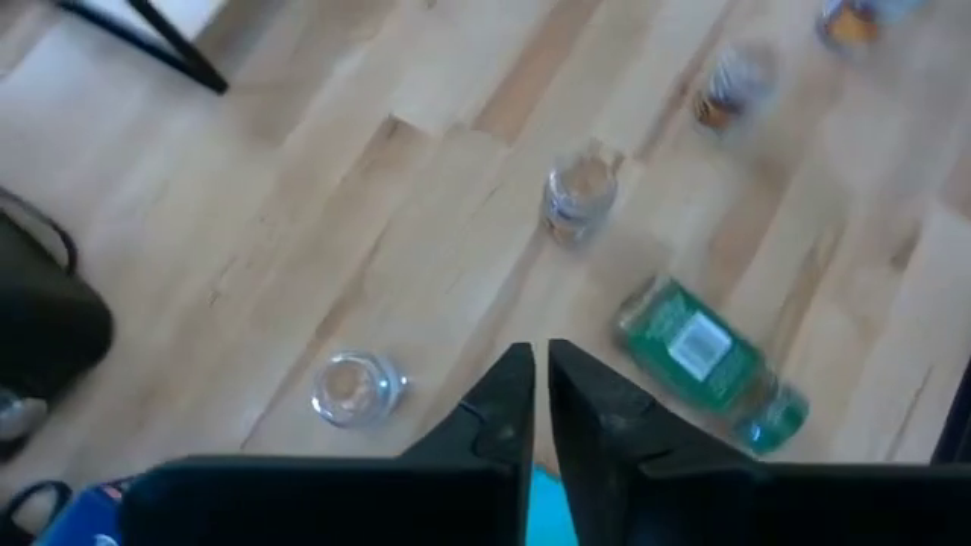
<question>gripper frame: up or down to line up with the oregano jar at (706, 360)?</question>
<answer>down</answer>
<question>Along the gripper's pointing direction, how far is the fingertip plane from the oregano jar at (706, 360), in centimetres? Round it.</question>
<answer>14 cm</answer>
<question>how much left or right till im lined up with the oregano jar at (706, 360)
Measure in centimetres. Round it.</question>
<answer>right 11 cm</answer>
